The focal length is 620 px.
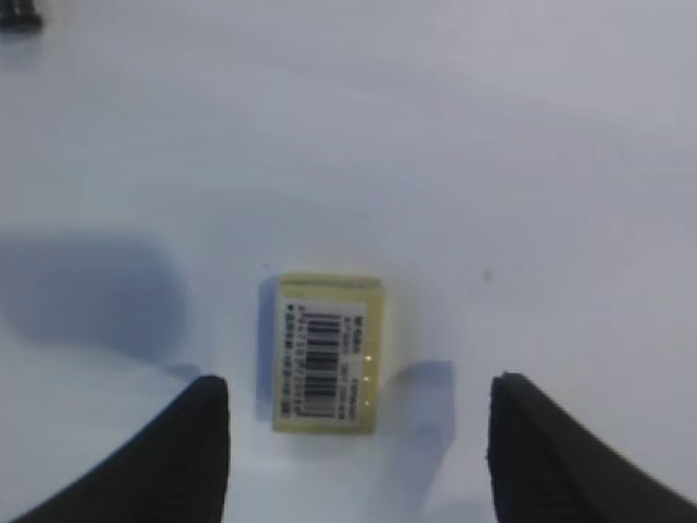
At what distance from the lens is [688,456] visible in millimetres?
146

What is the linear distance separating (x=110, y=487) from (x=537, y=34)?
11.2cm

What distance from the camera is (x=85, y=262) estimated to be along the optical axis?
132 millimetres

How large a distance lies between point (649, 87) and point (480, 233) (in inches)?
1.80

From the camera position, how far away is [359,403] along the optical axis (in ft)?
0.42

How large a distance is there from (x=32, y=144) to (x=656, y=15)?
0.426 ft

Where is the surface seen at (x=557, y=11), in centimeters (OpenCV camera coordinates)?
(4.2, -5.1, 12.6)

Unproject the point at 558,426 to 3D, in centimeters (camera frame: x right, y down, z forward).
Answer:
(3.2, 2.5, 9.6)

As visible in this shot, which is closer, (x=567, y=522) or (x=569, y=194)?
(x=567, y=522)

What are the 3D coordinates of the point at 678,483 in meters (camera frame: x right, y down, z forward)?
(0.077, 0.052, 0.147)

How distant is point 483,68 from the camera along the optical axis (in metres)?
0.13

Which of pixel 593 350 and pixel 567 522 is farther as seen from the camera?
pixel 593 350

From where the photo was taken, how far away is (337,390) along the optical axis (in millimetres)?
128

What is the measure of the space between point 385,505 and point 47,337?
8.4cm

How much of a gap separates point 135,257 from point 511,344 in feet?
0.28

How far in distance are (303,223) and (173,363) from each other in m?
0.04

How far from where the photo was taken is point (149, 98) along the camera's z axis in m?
0.13

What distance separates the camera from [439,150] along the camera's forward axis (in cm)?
13.0

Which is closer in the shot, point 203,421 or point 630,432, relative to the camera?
point 203,421

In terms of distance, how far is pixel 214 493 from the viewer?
109mm

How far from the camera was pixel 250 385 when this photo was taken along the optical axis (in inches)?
5.43
